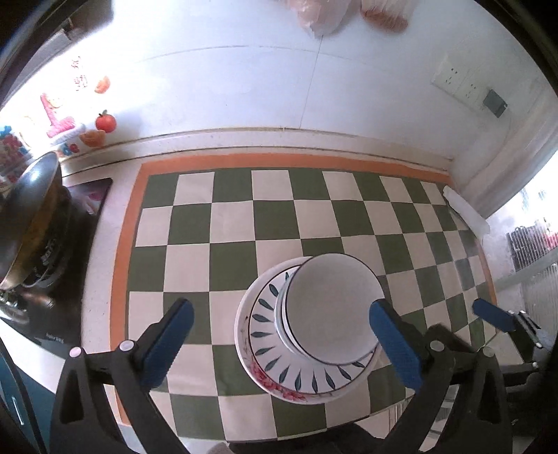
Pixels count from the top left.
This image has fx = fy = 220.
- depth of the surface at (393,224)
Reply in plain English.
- In camera coordinates, the surface at (393,224) has a depth of 15.8 inches.
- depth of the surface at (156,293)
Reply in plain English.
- In camera coordinates, the surface at (156,293) has a depth of 11.3 inches.
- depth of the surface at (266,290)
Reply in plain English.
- In camera coordinates, the surface at (266,290) has a depth of 10.8 inches.
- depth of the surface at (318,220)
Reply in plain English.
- In camera coordinates, the surface at (318,220) has a depth of 14.8 inches.
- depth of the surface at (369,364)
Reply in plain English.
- In camera coordinates, the surface at (369,364) has a depth of 9.4 inches.
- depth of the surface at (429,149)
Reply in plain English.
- In camera coordinates, the surface at (429,149) has a depth of 19.5 inches.
